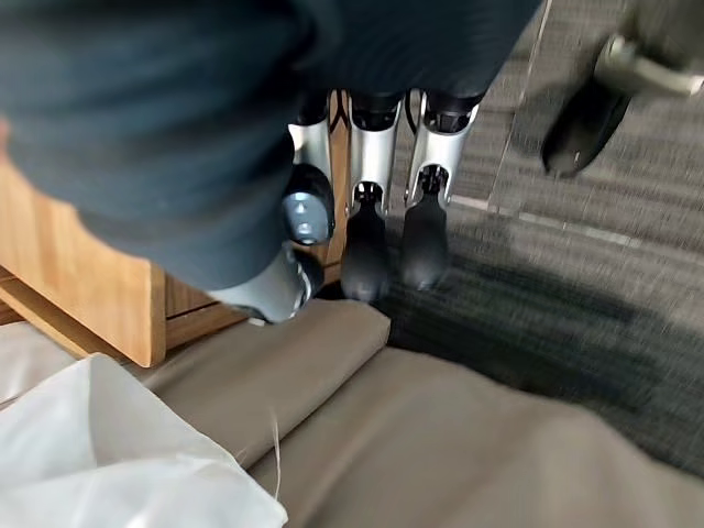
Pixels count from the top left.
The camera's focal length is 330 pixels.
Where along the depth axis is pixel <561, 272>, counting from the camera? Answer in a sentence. The distance from the camera to pixel <561, 272> is 57.2 centimetres.
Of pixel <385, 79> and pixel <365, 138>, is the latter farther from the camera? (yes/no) Yes
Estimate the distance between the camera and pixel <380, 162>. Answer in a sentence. The distance between the camera and pixel <380, 162> comes out to 12.7 centimetres.
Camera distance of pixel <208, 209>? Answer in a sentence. The distance between the camera and pixel <208, 209> comes out to 5.2 centimetres.
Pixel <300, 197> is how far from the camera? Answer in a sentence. Pixel <300, 197> appears at a camera distance of 8.8 centimetres.
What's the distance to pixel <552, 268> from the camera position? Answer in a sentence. Along the camera's viewing axis, pixel <552, 268> is 57.8 centimetres out.
